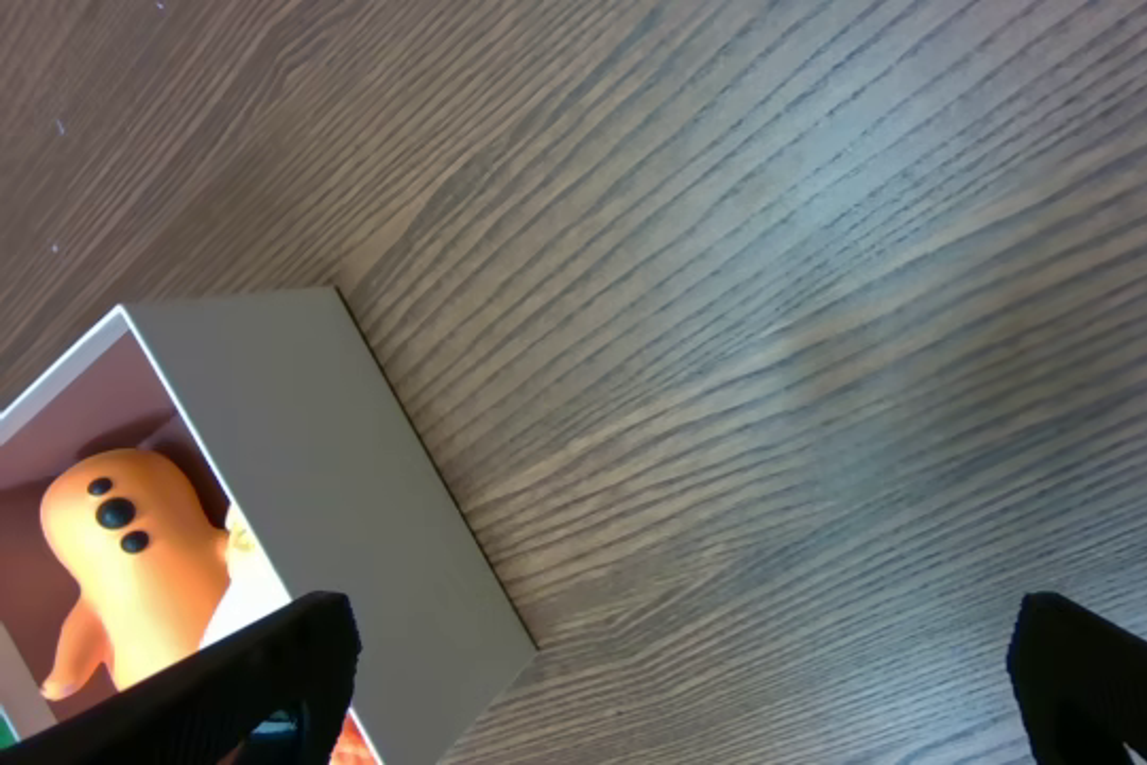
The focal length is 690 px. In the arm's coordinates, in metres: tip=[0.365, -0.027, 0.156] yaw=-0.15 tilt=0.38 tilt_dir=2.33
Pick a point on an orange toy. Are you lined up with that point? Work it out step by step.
Orange toy: at (139, 545)
Spot straight below the gripper: (813, 393)
Offset right in the image ≈ -0.289 m
Offset up in the image ≈ -0.081 m
Image right, in the arm's axes = (cos(yaw), sin(yaw)) = (cos(-0.15), sin(-0.15)) = (0.989, -0.149)
Image up, in the arm's axes = (-sin(yaw), cos(yaw)) = (0.149, 0.989)
Move = offset right × image right + offset up × image up = -0.289 × (0.989, -0.149) + (-0.081) × (0.149, 0.989) = (-0.298, -0.037) m
Target = tip + move = (0.365, -0.027) + (-0.298, -0.037) = (0.067, -0.064) m
Length of the move = √((-0.298)² + (-0.037)²) = 0.300 m
Lined up (within 0.02 m)? 0.300 ≥ 0.02, so no
